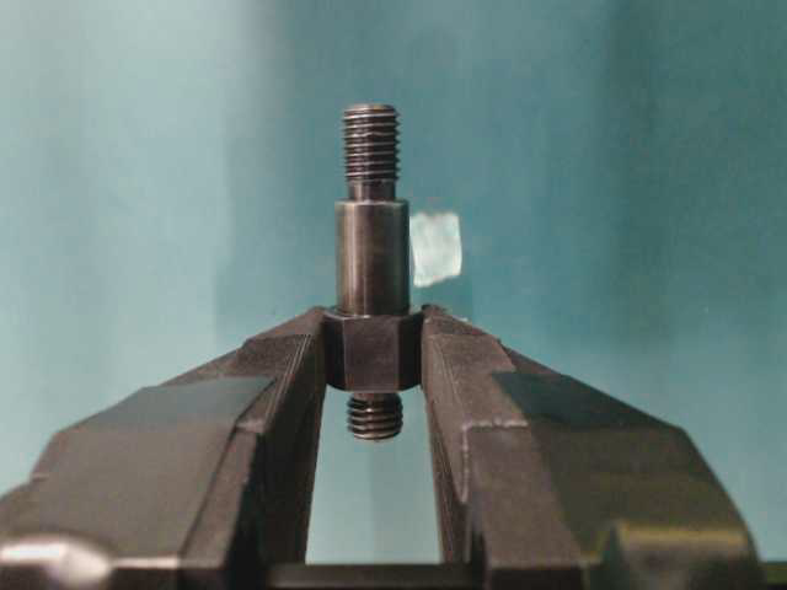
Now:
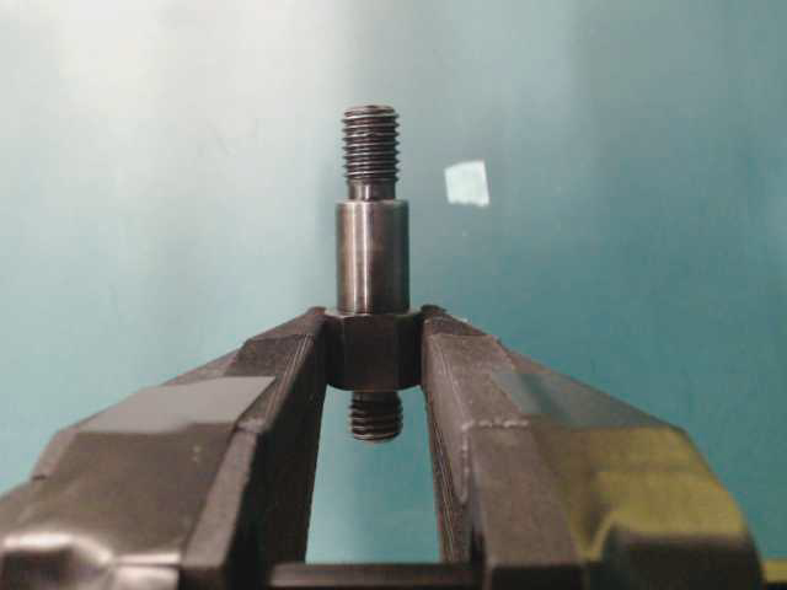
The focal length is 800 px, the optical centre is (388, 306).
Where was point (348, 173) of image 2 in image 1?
moved
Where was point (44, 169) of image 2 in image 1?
out of view
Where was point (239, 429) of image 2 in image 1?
on the gripper
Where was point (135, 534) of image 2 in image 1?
on the gripper
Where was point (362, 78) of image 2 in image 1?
out of view
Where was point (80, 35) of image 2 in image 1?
out of view
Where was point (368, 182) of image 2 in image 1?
moved
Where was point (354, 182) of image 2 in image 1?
moved
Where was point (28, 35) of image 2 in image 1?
out of view
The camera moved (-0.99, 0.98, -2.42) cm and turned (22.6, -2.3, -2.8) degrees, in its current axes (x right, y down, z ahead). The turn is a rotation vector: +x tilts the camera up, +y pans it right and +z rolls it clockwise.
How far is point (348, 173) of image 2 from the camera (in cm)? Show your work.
Same point in image 1: it moved, so can't triangulate
Depth ≈ 14.9 cm
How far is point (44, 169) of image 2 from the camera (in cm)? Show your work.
Same point in image 1: out of view, so can't triangulate
Depth ≈ 24.3 cm
